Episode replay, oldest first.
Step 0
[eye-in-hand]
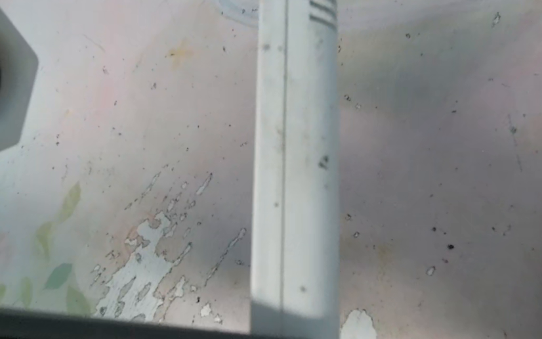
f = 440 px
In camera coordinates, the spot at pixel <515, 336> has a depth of 19.2 centimetres.
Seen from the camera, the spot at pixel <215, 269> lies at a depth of 27.4 centimetres.
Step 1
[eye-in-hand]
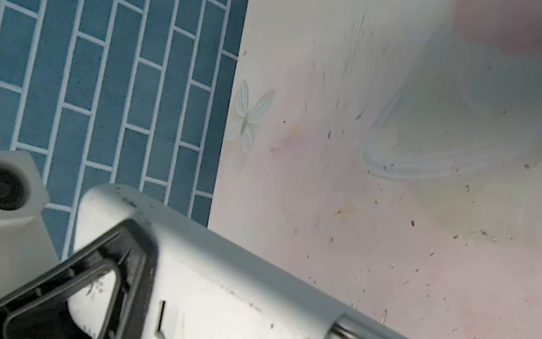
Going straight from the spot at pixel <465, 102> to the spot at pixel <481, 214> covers 8.4 centimetres.
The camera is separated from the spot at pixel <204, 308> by 11.7 centimetres.
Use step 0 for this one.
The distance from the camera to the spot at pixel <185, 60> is 34.9 centimetres.
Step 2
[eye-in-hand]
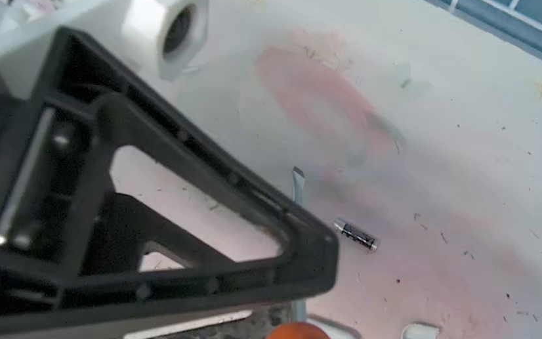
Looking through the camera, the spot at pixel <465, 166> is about 43.0 centimetres away.
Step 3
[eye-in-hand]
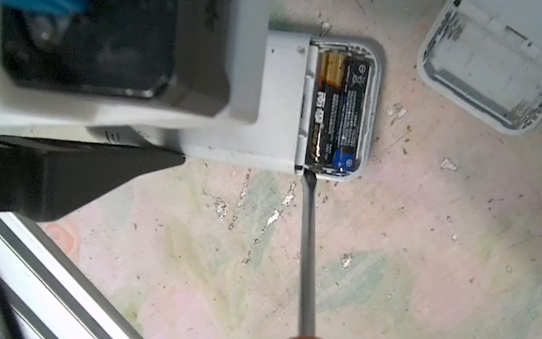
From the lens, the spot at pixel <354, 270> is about 21.2 centimetres away.
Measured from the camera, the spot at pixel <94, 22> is 7.2 centimetres away.
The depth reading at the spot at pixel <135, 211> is 23.8 centimetres.
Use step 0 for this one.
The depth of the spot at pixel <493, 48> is 24.6 centimetres.
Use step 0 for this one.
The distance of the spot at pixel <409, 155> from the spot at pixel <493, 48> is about 7.0 centimetres.
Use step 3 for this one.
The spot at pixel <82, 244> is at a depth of 25.1 centimetres.
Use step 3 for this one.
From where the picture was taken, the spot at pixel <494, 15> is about 16.8 centimetres away.
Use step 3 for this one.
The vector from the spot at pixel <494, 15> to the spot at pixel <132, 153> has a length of 14.5 centimetres.
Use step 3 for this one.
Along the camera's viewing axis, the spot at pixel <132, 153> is 17.8 centimetres out.
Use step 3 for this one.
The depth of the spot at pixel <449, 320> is 20.3 centimetres.
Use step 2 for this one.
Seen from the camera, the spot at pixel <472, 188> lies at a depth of 41.7 centimetres.
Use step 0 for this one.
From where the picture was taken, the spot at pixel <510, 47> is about 24.3 centimetres away.
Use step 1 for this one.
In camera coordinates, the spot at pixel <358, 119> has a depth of 43.4 centimetres.
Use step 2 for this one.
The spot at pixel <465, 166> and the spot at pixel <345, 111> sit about 12.9 centimetres from each other.
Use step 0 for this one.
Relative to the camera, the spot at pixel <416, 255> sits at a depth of 22.4 centimetres.
